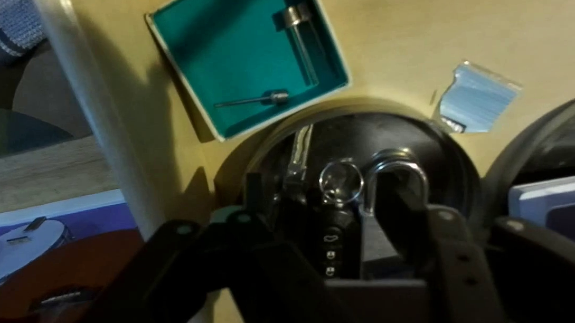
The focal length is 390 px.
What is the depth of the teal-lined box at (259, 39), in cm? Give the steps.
Physical size ≈ 7.0 cm
Opposite edges: (181, 78), (320, 10)
Apparent size = sqrt((320 - 181)^2 + (78 - 10)^2) = 155 px
Depth = focal length * physical size / apparent size = 390 * 7.0 / 155 = 17.6 cm
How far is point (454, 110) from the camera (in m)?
0.192
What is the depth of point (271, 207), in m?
0.214
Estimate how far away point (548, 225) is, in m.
0.171
